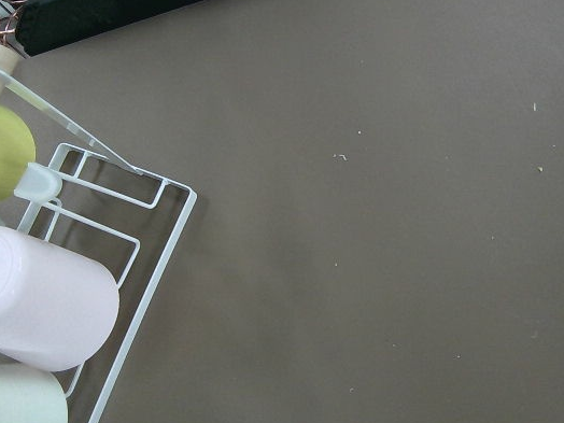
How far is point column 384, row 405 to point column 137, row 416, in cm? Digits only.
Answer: 19.1
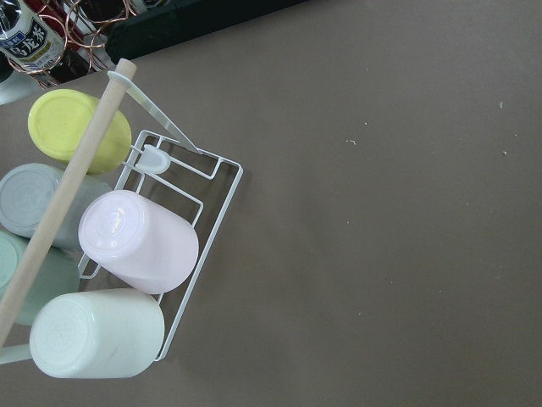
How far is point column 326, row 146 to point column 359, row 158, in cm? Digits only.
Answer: 3.9
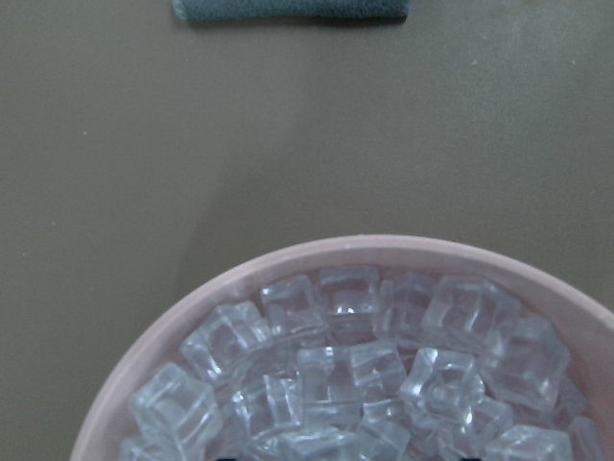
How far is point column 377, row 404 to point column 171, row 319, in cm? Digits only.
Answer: 8.3
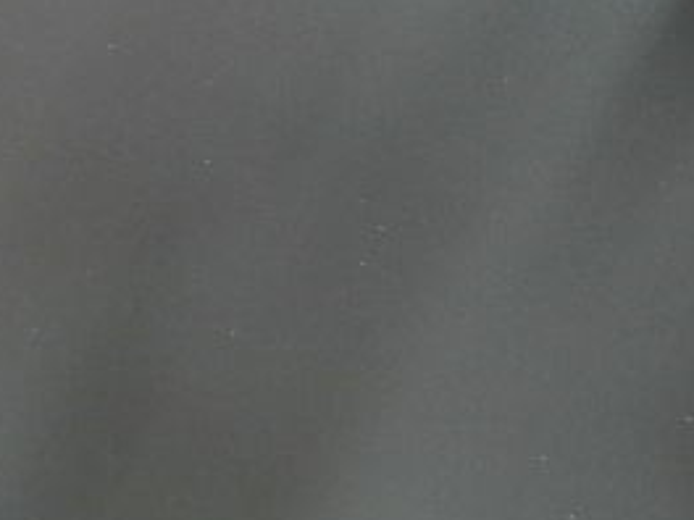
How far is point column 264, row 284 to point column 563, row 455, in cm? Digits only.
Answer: 10.2
